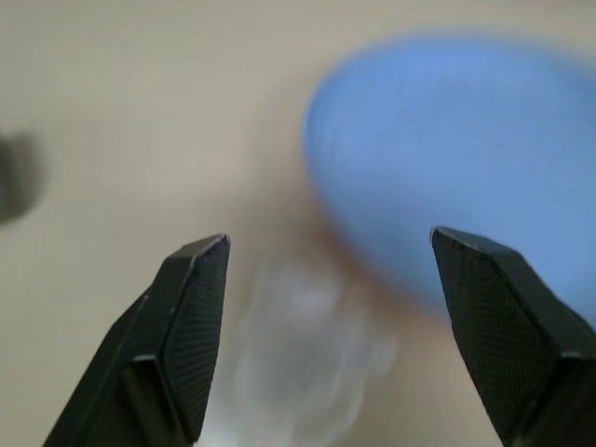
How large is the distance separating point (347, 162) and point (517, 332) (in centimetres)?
14.8

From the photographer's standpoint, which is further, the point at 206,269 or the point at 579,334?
the point at 206,269

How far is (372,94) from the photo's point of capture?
9.06 inches

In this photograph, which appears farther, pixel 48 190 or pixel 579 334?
pixel 48 190

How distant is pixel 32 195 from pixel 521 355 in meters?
0.234

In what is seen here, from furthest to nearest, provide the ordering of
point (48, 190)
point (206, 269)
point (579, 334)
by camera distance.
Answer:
point (48, 190), point (206, 269), point (579, 334)

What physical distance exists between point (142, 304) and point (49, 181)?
0.185 m

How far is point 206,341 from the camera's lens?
0.078 meters

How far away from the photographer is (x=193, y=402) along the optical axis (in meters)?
0.070

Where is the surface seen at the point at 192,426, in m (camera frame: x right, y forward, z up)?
(-0.019, 0.069, -0.038)

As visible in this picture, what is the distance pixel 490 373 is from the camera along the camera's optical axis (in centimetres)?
7.1

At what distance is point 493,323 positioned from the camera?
7.0cm

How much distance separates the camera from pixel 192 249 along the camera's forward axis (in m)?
0.085

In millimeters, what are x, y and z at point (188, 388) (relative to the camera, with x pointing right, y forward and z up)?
(-19, 67, -30)

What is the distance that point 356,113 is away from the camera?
220 mm

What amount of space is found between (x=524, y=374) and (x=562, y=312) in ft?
0.040

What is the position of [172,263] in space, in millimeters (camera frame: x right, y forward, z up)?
(-25, 77, -8)

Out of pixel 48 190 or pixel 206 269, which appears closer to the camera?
pixel 206 269

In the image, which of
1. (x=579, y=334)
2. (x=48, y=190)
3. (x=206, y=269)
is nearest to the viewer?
(x=579, y=334)

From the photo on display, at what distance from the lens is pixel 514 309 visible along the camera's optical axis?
0.064 meters

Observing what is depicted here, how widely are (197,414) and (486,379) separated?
0.058 m

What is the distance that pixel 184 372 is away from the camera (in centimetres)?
6.6
